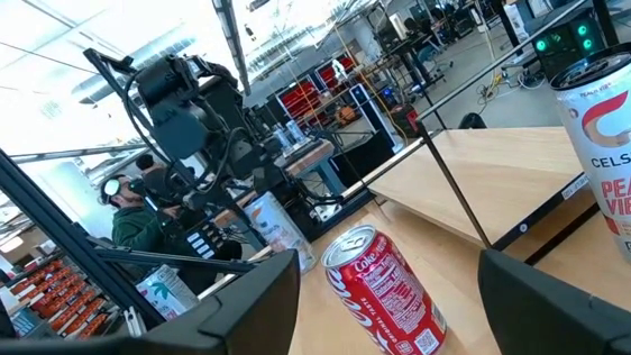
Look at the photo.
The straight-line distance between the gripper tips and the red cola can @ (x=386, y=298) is 0.193 m.
